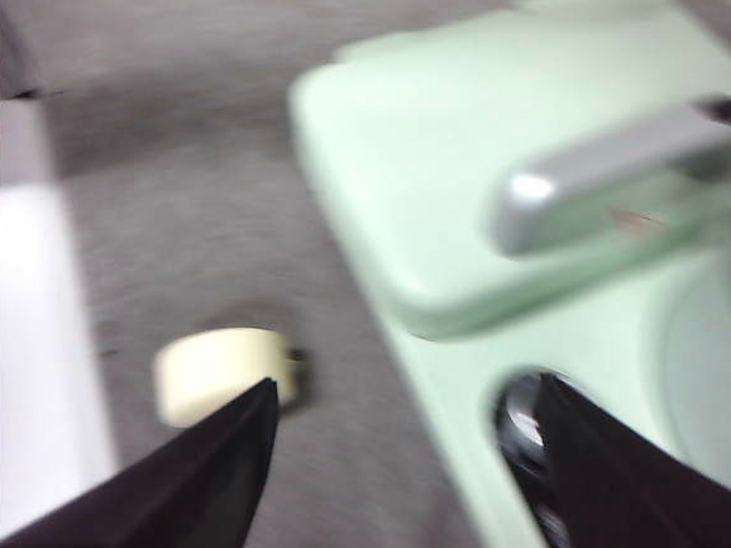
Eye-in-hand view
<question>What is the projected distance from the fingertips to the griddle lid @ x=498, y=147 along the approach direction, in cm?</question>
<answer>about 19 cm</answer>
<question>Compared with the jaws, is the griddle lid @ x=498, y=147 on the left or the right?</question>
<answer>right</answer>
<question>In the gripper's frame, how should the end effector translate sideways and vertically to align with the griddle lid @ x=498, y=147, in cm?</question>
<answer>right by 5 cm and up by 2 cm</answer>
